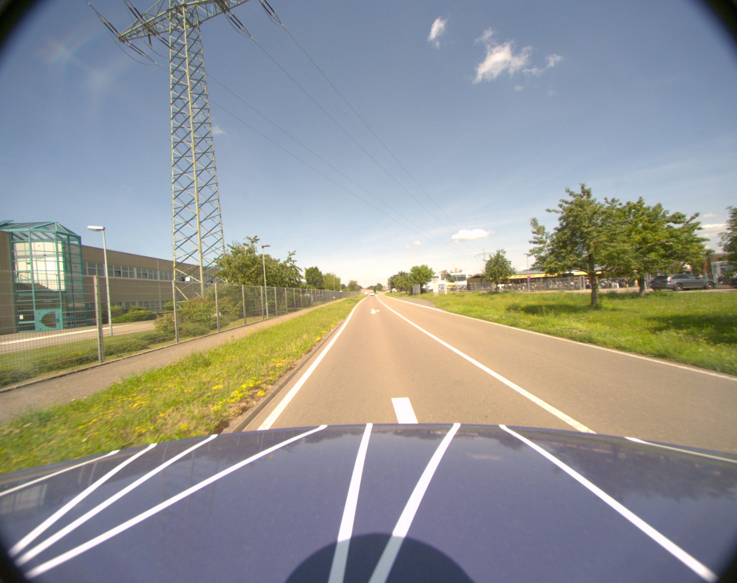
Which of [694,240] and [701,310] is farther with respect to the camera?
[694,240]

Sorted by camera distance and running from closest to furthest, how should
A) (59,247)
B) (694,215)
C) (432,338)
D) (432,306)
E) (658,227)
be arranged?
1. (432,338)
2. (658,227)
3. (694,215)
4. (432,306)
5. (59,247)

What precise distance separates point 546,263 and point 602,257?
197cm

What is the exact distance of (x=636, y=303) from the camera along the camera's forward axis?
1494 centimetres

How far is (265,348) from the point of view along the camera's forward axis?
24.8 feet

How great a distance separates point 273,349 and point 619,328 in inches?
467

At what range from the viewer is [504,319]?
11.9 meters

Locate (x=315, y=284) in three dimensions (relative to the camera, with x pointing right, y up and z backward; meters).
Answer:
(-16.18, 2.83, -77.01)

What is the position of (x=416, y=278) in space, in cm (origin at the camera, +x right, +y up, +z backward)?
(1126, 386, -6206)

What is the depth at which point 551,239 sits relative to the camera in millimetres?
13591

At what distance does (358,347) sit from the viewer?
26.2 ft

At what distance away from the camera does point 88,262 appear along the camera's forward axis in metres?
33.8

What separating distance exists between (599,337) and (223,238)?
2795cm

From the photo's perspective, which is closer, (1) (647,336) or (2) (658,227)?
(1) (647,336)

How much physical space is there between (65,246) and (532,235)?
159 ft

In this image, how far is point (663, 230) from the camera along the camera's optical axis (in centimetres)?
1377

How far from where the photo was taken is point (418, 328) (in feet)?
37.6

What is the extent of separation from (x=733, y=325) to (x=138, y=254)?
59.6m

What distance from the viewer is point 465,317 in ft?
49.3

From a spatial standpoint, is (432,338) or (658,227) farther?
(658,227)

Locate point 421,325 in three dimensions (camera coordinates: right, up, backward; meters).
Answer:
(2.46, -1.49, -12.38)

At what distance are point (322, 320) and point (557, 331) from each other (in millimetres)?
10857

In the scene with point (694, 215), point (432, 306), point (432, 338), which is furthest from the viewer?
point (432, 306)
